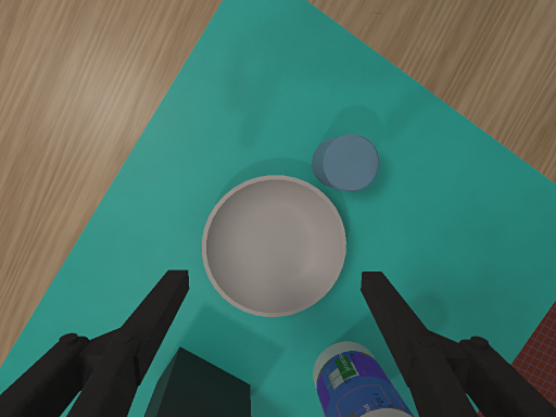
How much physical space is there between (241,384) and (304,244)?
12.0 centimetres

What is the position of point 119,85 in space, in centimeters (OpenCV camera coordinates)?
(-11.0, -8.6, 25.4)

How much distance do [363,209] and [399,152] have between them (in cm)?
5.1

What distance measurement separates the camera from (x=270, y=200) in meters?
0.269

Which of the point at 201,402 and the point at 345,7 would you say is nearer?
the point at 201,402

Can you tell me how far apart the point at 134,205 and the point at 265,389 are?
0.582 feet

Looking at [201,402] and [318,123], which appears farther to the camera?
[318,123]

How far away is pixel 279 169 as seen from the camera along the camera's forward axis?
272 mm

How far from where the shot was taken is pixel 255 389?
0.959ft

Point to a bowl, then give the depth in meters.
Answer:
(274,245), 0.275 meters

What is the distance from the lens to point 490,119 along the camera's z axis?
0.283m

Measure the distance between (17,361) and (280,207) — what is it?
0.743 ft

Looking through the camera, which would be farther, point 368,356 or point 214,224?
point 368,356

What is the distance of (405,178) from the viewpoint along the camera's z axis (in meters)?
0.282

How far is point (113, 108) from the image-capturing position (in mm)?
256

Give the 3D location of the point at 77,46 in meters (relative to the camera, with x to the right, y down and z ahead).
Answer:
(-0.137, -0.111, 0.248)

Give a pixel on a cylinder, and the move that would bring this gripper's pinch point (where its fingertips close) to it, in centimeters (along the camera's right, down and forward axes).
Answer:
(345,163), offset (4.5, -6.0, 7.8)

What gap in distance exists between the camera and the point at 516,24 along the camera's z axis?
0.275m

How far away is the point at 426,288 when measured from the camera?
0.969ft
